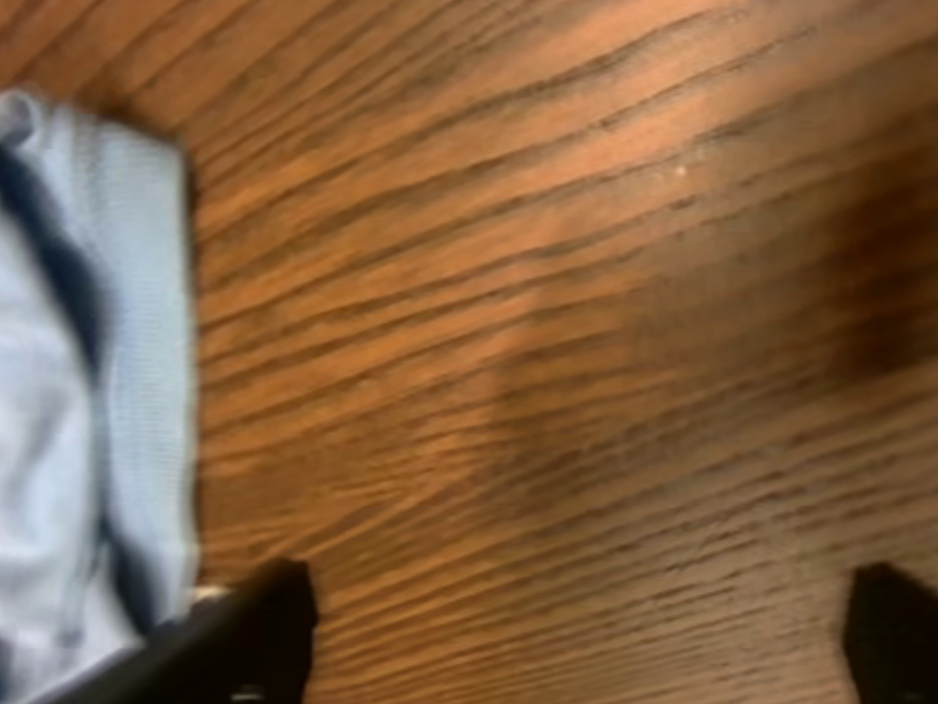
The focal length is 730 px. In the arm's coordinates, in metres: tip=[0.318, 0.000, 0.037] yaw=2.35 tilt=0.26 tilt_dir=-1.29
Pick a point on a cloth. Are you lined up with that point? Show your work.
Cloth: pixel (34, 337)
Going straight down, the gripper lands at: (636, 445)
Gap right in the image ≈ -0.141 m
Gap up in the image ≈ 0.010 m
Image right, in the arm's axes = (cos(yaw), sin(yaw)) = (cos(2.35), sin(2.35)) = (-0.703, 0.711)
Image up, in the arm's axes = (-sin(yaw), cos(yaw)) = (-0.711, -0.703)
Move = gap right × image right + gap up × image up = -0.141 × (-0.703, 0.711) + 0.010 × (-0.711, -0.703) = (0.092, -0.107) m
New position = tip + move = (0.318, 0.000) + (0.092, -0.107) = (0.410, -0.107) m
Length of the move = √(0.092² + (-0.107)²) = 0.141 m
Lined up (within 0.02 m)? 0.141 ≥ 0.02, so no
